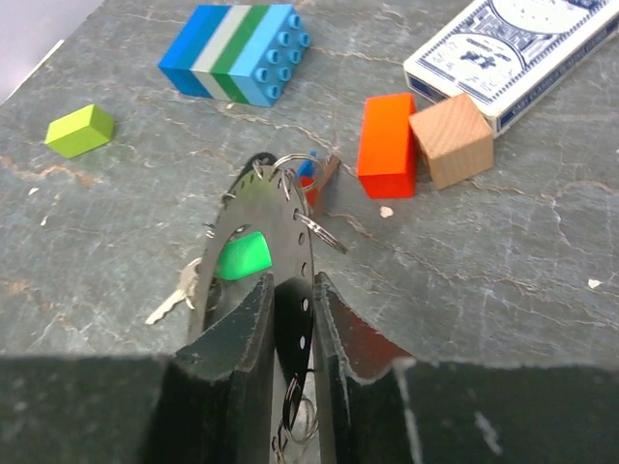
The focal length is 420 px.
**How far does the camera sit from the orange brick at (386, 145)?**
8.4 inches

**depth of the perforated plate at (271, 207)**
6.2 inches

**What's farther from the viewpoint: the spot at (568, 409) or the spot at (253, 48)?**
the spot at (253, 48)

**distance camera the spot at (345, 181)**
9.7 inches

**Does the spot at (281, 24) appear deeper in the image than the spot at (150, 105)?**
no

**Checking: how far is the spot at (448, 259) from my camera right now?**
8.0 inches

